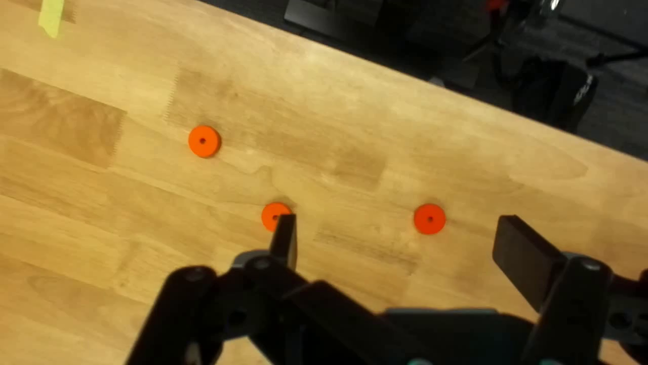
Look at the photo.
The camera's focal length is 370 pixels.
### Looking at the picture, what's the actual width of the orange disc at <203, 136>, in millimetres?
Around 37 millimetres.

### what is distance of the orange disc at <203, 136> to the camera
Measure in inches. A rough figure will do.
Around 17 inches.

